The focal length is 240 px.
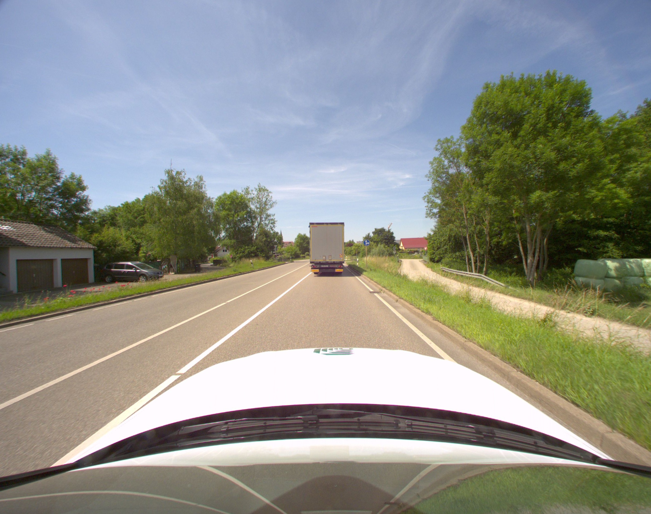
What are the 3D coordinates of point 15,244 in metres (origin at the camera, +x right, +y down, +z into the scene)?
(-19.80, -0.68, 15.31)

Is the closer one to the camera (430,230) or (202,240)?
(202,240)

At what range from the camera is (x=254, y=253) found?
42.5 metres

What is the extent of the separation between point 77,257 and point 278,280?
693 inches

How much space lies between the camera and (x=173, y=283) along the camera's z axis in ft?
41.2

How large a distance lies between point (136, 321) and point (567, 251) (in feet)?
120

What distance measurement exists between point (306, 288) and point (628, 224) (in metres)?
30.5

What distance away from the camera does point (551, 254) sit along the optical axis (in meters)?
26.7

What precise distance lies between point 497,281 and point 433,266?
1228cm

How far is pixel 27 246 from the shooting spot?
15.8 metres

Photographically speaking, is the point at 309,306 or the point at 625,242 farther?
the point at 625,242

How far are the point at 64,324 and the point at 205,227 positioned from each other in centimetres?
2741

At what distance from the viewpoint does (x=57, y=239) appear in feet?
61.9

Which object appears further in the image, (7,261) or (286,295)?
(7,261)

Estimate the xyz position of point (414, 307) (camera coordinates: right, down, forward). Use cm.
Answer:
(224, 137, 650)

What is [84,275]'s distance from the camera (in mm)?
20388

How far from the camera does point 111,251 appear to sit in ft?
73.2

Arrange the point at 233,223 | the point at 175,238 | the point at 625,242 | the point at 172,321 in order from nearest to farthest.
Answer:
1. the point at 172,321
2. the point at 625,242
3. the point at 175,238
4. the point at 233,223

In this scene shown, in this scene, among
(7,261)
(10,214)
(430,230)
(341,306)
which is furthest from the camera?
(430,230)

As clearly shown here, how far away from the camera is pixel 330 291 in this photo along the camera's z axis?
33.7 ft

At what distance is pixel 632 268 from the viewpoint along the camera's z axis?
17.0 metres

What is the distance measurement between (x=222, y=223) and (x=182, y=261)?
12.3 metres

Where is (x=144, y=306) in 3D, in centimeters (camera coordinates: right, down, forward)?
(-588, 160, 770)
